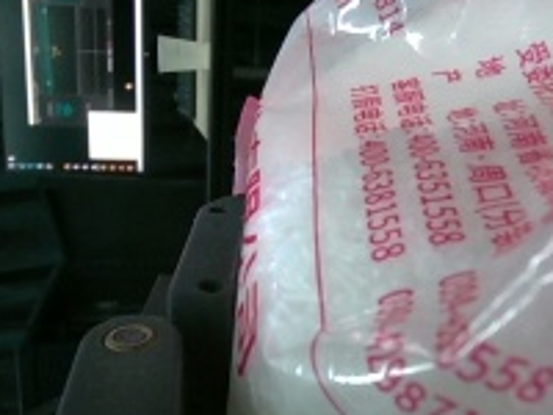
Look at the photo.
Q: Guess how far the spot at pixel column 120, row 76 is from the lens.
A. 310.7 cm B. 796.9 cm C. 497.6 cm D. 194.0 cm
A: D
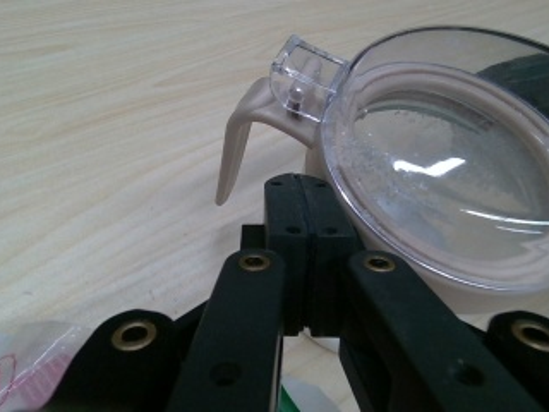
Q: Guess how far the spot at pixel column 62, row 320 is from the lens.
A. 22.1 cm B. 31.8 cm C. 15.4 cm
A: C
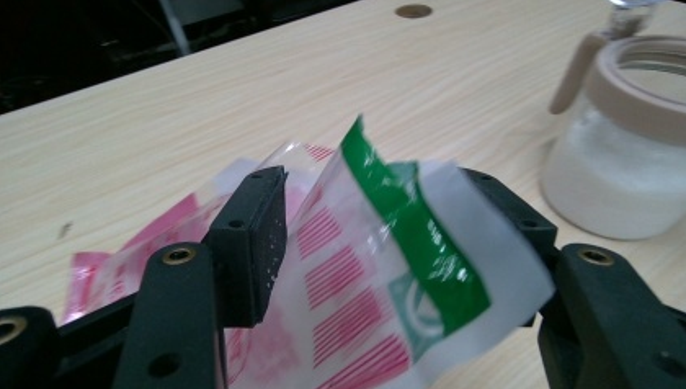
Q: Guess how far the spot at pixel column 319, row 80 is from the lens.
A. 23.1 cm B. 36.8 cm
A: B
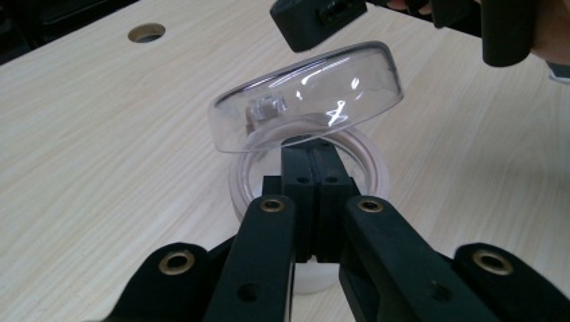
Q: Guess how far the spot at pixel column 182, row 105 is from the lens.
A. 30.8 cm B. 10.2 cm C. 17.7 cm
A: A
